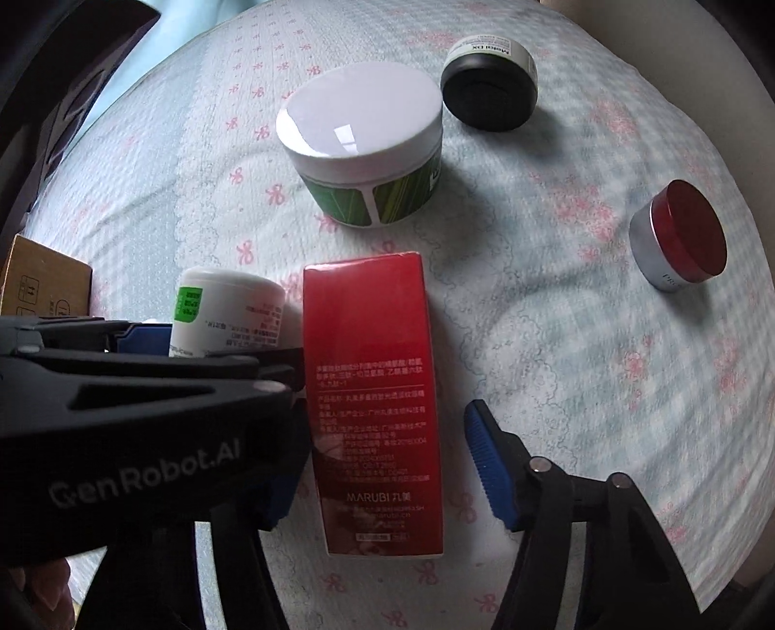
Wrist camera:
Query: Estimate how far from the lens the white-lidded green jar at pixel (359, 132) is. In mm, please.
Result: 88 mm.
Query: Any idea how far the white-lidded green jar at pixel (359, 132) is from the red box at pixel (367, 329) (mm)?
Result: About 70 mm apart.
Query: Planning a pinch grasp: is the red box narrower than the 91 mm finger gap? True or false?
Result: True
